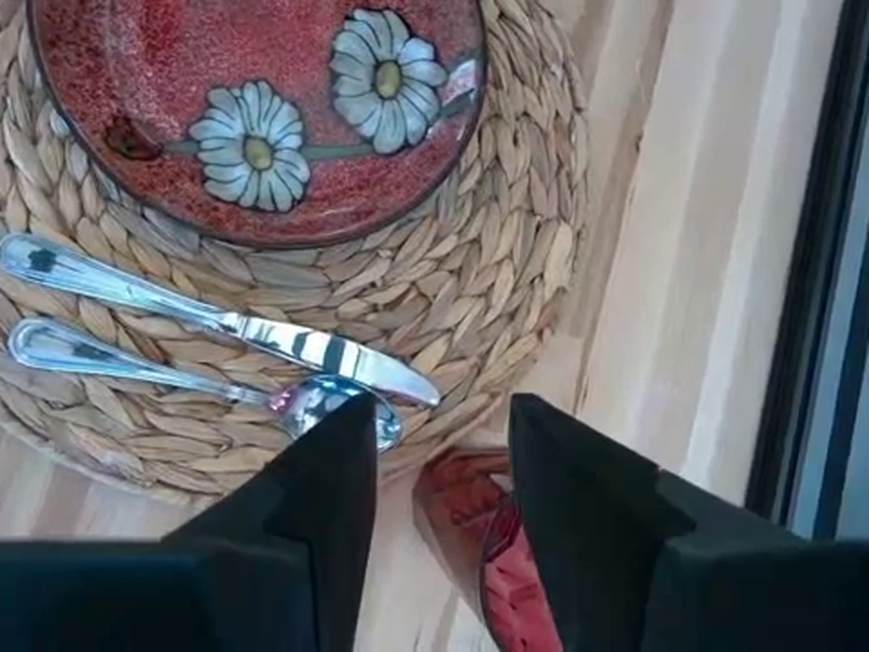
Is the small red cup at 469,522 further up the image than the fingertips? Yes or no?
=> No.
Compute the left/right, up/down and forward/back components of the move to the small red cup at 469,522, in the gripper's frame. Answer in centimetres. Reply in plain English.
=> In the end effector's own frame, reaching the small red cup at 469,522 takes a move of 2.0 cm right, 9.9 cm down and 9.5 cm forward.
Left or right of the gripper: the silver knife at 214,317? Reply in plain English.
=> The lateral correction needed for the silver knife at 214,317 is to the left.
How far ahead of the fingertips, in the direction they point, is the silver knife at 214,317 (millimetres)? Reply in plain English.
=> Counting only the direction the gripper points, the silver knife at 214,317 is ahead of the jaw tips by 169 mm.
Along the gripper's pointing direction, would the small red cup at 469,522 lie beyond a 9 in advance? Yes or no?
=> No
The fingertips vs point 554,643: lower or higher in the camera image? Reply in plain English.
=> In the camera image, the fingertips appear higher than point 554,643.
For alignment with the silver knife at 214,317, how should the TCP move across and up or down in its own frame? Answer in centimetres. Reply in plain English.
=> To line the gripper up with the silver knife at 214,317 in its own frame, it should move 9.6 cm left and 3.9 cm down.
